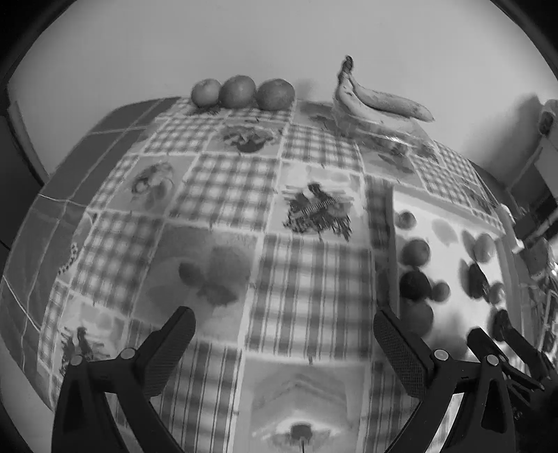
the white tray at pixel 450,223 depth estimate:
263mm
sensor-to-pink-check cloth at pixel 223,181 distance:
264mm
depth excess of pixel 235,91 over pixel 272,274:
123mm
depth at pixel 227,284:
199mm
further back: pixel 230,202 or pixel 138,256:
pixel 230,202
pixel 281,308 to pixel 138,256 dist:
169mm
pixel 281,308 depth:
193mm
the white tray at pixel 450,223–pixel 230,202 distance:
329mm
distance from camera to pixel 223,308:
187mm
